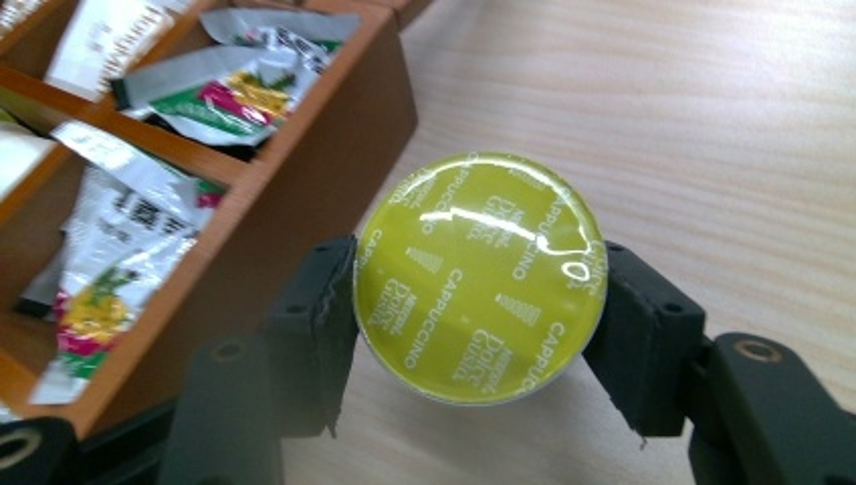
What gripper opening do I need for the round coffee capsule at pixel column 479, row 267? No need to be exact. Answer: 5 centimetres
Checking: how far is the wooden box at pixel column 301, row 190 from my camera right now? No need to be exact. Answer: 12 centimetres
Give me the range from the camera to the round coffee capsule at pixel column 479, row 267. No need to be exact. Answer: 8 centimetres
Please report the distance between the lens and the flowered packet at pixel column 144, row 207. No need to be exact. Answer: 12 centimetres
